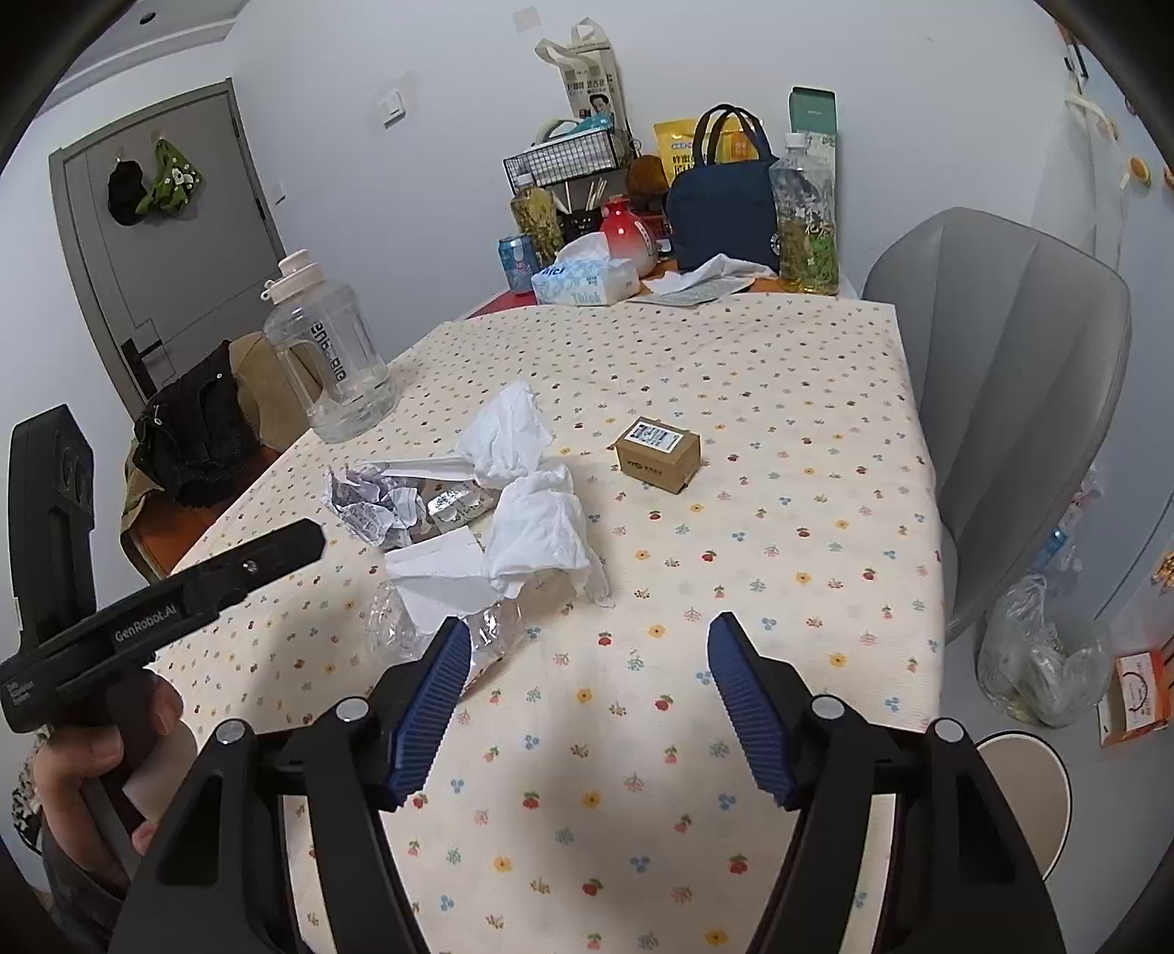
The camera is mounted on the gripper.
The span of the small cardboard box at (662, 455) from edge to edge is 5.4 cm.
The plastic bag at (393, 637) sits 22.0 cm from the camera.
